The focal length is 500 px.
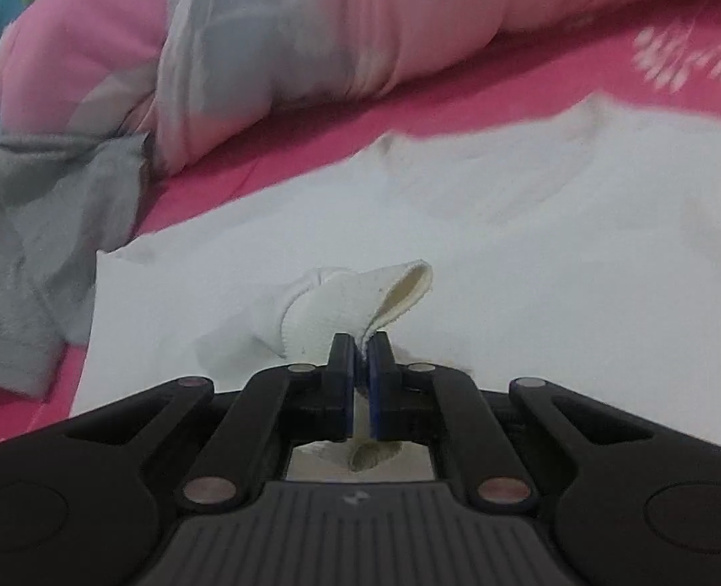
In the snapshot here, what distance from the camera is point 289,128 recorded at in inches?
17.57

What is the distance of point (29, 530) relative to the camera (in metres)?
0.046

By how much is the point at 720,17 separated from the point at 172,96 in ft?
1.595

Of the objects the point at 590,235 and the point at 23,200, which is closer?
the point at 590,235

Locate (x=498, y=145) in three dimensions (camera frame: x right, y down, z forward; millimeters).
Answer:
(100, -105, 339)

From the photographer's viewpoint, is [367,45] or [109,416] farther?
[367,45]

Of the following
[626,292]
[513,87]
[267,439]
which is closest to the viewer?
[267,439]

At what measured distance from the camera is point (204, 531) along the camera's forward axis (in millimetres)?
52

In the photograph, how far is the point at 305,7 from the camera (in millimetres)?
316

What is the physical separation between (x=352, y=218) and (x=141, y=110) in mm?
241

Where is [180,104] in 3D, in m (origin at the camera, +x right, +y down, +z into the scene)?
(-0.152, -0.156, 0.379)

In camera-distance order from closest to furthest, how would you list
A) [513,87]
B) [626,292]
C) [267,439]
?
[267,439], [626,292], [513,87]

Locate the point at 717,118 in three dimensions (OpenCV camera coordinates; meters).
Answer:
(0.257, -0.118, 0.275)

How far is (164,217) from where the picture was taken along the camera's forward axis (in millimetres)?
458

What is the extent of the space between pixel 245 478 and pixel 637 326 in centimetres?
24.5

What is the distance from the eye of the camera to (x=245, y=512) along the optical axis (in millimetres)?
56

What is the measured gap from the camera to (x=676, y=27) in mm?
318

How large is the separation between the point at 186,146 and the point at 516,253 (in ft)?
1.015

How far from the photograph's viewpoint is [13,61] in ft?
1.224

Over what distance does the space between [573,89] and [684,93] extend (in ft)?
0.296

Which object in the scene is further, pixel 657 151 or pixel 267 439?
pixel 657 151

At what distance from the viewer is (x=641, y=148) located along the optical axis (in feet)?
0.948

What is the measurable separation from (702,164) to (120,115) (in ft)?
1.608
